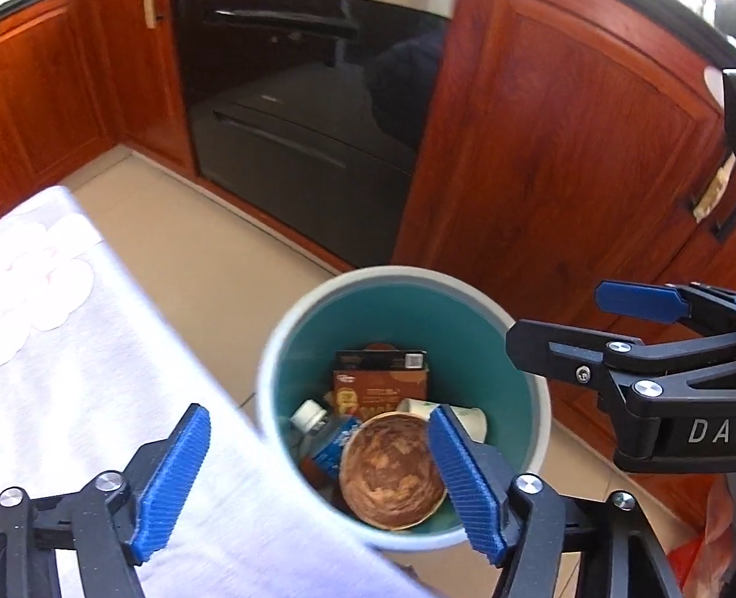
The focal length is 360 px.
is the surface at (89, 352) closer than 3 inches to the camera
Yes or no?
no
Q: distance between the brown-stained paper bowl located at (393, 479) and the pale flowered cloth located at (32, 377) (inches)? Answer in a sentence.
The straight-line distance between the brown-stained paper bowl located at (393, 479) and the pale flowered cloth located at (32, 377) is 12 inches.
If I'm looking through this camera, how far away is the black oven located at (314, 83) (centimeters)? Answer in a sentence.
Looking through the camera, the black oven located at (314, 83) is about 49 centimeters away.
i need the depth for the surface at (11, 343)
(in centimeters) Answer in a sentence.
Along the camera's viewing axis, the surface at (11, 343) is 16 centimeters out.
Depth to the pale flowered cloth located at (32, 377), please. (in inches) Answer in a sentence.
In camera coordinates, the pale flowered cloth located at (32, 377) has a depth of 6 inches.
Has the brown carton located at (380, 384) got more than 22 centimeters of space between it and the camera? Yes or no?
yes
